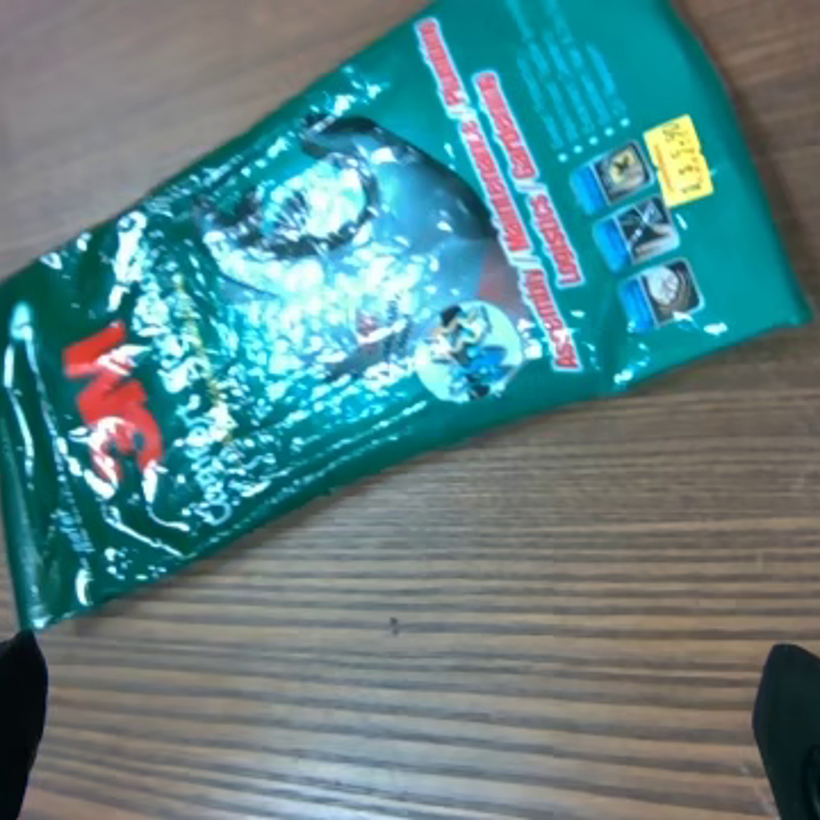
how far to strafe and how far to raise or lower to aim at the green pouch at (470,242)
Give it in cm.
Translate 1.9cm right and 2.6cm up.
how much to move the arm left or right and up or down so it lines up with the yellow label
Give it in cm.
Adjust 6.9cm right and 5.6cm up.
what depth is the yellow label at
Give it in cm.
Approximately 18.9cm.
What advance is still needed to bring the fingertips level with the green pouch, in cm?
14.2cm or so.
